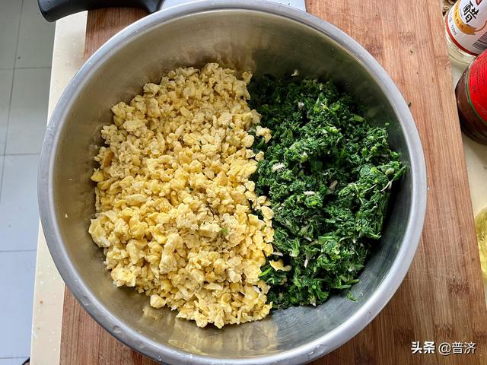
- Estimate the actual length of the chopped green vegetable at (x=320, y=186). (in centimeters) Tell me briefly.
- Around 14.4 cm, longest side.
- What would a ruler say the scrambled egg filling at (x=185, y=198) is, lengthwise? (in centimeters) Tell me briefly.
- I'd say 17.1 cm.
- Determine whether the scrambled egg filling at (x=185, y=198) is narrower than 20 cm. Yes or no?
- yes
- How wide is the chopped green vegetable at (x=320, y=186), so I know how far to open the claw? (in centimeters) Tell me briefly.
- 9.7 cm or so.
